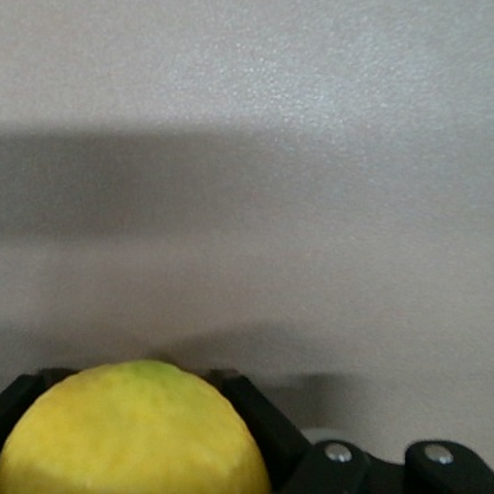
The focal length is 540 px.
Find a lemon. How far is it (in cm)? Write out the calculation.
Location: (132, 441)
Opposite edges: (6, 442), (254, 442)
Span in the image = 254 - 6 = 248 px
Real span: about 5.3 cm
Distance from the camera = focal length * real span / span in the image = 540 * 5.3 / 248 = 11.5 cm
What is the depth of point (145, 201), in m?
0.141
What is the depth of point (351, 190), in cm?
13.9
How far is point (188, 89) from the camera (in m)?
0.137
